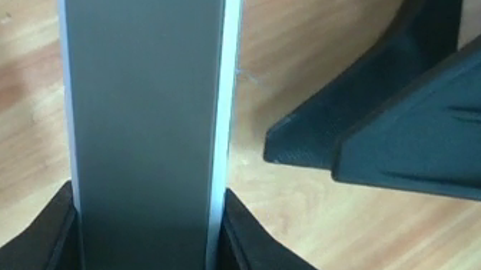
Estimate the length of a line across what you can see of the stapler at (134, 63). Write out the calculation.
Physical span ≈ 2.6 cm
Endpoints: (63, 56), (236, 74)
Apparent span = √((236 − 63)² + (74 − 56)²) = 174 px
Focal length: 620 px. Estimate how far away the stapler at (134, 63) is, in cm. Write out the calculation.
Distance = focal length × physical span ÷ apparent span = 620 × 2.6 ÷ 174 = 9.3 cm
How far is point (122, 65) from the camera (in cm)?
9.4
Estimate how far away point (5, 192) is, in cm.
21.7
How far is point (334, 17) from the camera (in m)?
0.26
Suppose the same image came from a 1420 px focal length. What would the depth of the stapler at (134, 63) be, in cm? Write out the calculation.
Distance = focal length × physical span ÷ apparent span = 1420 × 2.6 ÷ 174 = 21.2 cm
